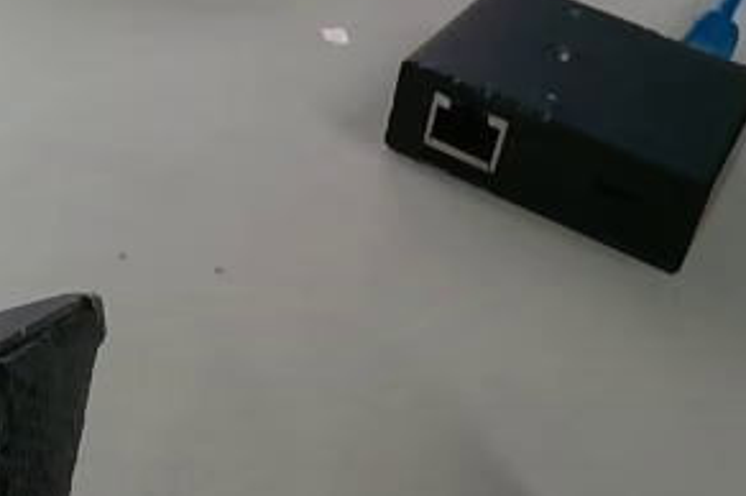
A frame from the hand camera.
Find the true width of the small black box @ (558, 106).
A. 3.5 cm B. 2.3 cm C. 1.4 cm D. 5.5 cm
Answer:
D
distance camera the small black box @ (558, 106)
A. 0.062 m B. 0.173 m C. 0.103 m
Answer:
B
